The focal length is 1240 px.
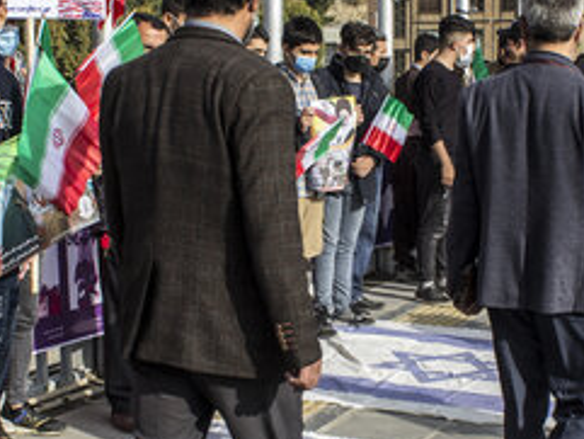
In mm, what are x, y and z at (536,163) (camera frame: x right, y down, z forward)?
(901, -205, 4516)

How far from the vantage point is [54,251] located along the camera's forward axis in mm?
6836

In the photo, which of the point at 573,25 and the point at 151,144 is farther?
the point at 573,25

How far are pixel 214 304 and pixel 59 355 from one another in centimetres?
405

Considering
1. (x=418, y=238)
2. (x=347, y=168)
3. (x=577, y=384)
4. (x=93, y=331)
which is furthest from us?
(x=418, y=238)

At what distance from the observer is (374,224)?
967cm

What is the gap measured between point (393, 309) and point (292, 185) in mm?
6378

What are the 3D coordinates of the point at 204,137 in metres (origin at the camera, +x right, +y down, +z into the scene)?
(-0.25, -0.24, 3.55)

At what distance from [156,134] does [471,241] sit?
5.25 ft

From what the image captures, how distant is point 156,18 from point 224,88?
338 cm

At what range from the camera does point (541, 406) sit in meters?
4.68

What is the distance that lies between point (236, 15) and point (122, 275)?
0.86m

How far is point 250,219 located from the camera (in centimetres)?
354

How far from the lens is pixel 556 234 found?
4451 mm

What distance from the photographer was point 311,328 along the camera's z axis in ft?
12.0

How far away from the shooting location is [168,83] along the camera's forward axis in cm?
359

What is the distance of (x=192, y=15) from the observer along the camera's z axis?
148 inches

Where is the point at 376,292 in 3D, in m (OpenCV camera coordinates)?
(0.74, 0.63, 10.70)

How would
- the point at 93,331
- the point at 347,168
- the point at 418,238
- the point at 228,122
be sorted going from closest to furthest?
the point at 228,122, the point at 93,331, the point at 347,168, the point at 418,238

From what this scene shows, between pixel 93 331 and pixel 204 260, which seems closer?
pixel 204 260

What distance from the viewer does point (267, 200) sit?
3533 mm

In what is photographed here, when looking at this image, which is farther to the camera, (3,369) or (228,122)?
(3,369)

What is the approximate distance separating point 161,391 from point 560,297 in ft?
5.08
